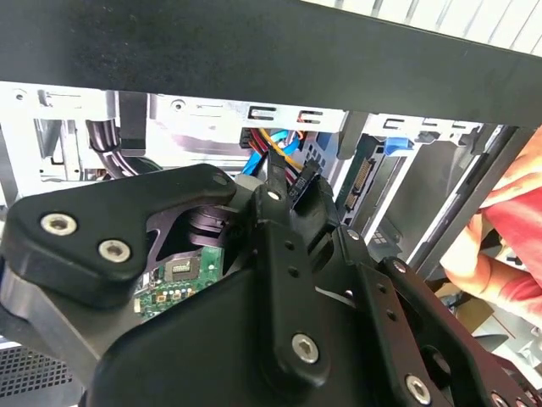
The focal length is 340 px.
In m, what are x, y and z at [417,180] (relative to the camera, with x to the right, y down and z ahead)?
(0.120, -0.017, 0.273)

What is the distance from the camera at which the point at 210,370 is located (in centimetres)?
6.1

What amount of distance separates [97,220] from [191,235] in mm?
40

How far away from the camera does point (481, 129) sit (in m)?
0.190

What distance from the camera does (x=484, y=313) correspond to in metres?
2.492

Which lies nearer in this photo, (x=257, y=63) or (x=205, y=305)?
(x=205, y=305)

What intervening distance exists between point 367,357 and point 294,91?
0.311 feet

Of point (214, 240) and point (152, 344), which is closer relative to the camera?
point (152, 344)

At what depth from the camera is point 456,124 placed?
0.179m

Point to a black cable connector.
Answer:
(302, 180)

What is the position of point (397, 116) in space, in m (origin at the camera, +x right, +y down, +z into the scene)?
(0.061, -0.040, 0.160)

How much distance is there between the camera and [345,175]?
209mm

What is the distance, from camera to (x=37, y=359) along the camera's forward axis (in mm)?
262

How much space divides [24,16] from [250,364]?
0.342ft

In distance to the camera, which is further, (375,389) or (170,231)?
(170,231)

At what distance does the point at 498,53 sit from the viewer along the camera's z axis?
151 mm

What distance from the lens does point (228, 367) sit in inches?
2.49

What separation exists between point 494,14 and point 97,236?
0.179m
